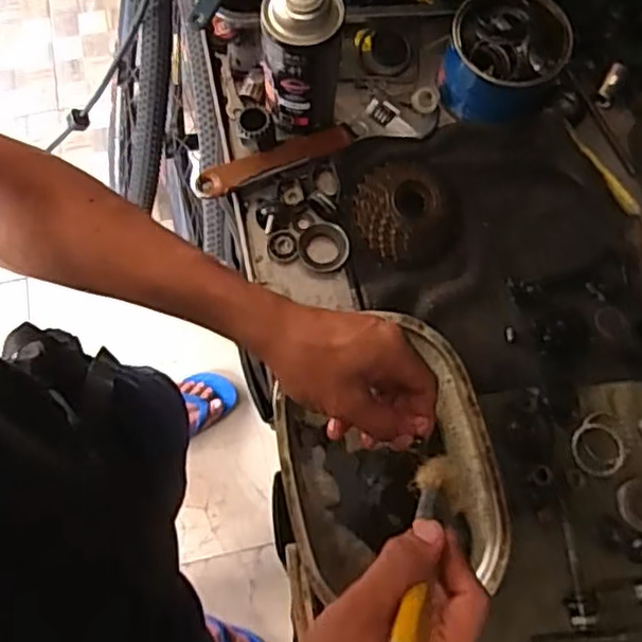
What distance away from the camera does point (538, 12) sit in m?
0.570

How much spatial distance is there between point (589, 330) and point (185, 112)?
930 millimetres

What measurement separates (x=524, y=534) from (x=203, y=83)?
966mm

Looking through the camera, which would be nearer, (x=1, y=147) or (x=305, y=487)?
(x=1, y=147)

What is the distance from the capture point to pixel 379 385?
0.518 metres

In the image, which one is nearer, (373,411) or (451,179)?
(373,411)

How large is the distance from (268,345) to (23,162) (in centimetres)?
19.2

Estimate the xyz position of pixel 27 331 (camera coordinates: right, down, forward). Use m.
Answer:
(-0.231, 0.003, 0.546)

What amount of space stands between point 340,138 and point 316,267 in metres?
0.123

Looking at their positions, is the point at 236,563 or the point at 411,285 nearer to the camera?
the point at 411,285

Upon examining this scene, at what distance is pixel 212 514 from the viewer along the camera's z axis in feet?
4.513

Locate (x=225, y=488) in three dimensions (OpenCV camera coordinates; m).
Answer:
(-0.184, 0.295, 1.382)

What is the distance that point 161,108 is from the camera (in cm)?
128.7

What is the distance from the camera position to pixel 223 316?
0.446 m

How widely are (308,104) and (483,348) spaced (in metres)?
0.253

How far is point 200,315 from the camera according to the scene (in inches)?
17.70

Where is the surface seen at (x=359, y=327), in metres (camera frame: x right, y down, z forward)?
(0.024, 0.000, 0.466)

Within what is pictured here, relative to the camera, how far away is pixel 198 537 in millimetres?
1366

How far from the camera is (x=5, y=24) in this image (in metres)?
1.586

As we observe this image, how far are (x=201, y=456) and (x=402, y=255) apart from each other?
0.907 m

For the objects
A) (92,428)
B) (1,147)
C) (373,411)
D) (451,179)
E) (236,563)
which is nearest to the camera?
(1,147)

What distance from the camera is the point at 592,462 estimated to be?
1.905 feet

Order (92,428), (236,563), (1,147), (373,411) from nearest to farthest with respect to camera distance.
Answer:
(1,147), (373,411), (92,428), (236,563)
